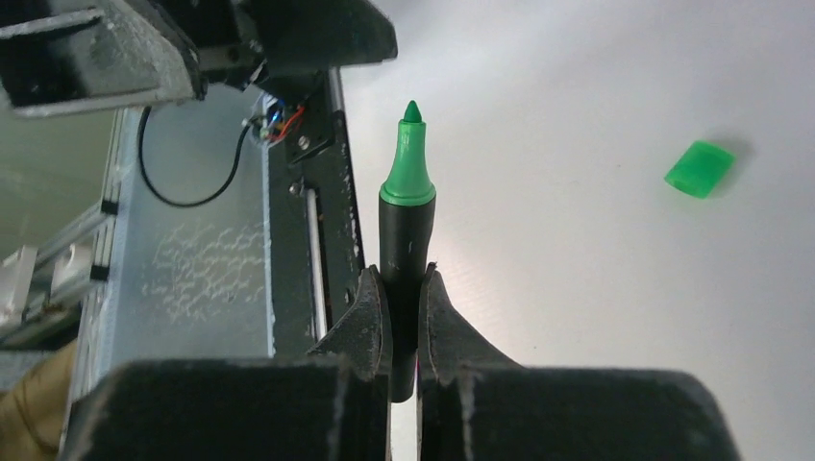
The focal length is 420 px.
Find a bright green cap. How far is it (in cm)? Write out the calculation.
Position in the image: (703, 165)
Edges: (683, 155), (717, 183)
Size in pixels = √((717 − 683)² + (183 − 155)²) = 44 px
Real size ≈ 2.6 cm
Depth = focal length × real size / size in pixels = 420 × 2.6 / 44 = 24.8 cm
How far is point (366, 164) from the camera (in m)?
0.430
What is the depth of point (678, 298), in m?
0.254
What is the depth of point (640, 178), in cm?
28.4
